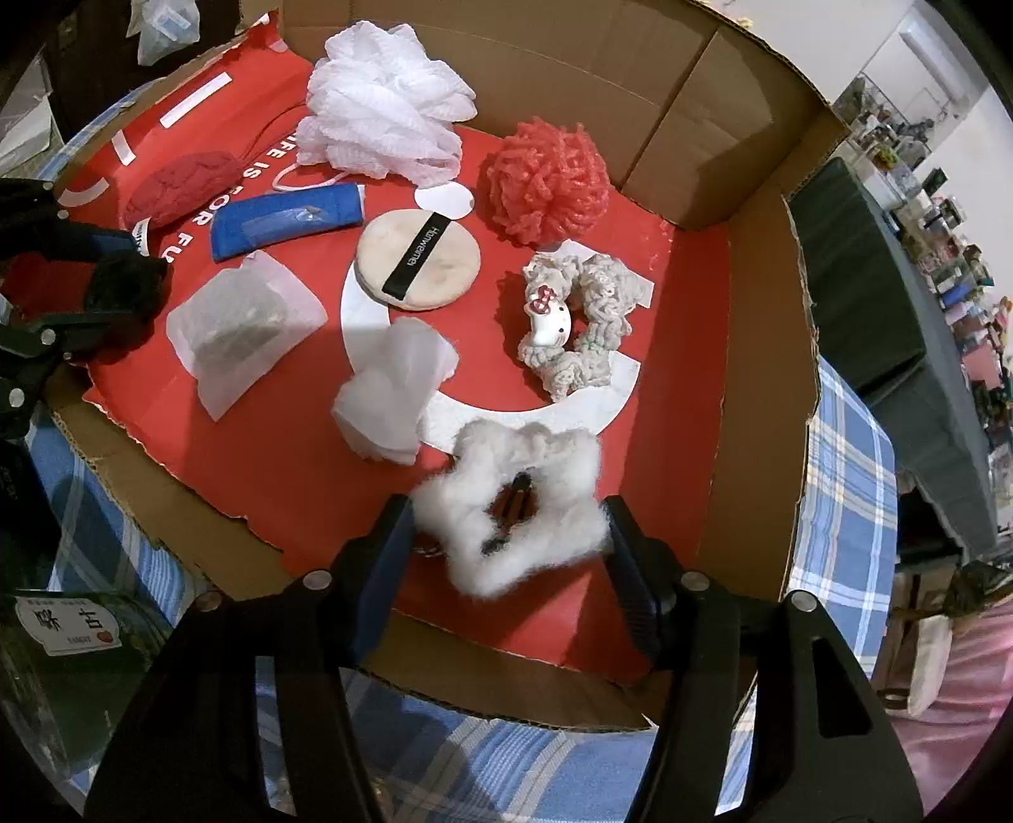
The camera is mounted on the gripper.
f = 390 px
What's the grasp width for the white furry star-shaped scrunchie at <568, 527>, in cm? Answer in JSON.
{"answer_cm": 5.7}

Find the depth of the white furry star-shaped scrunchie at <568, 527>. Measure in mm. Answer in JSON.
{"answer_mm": 99}

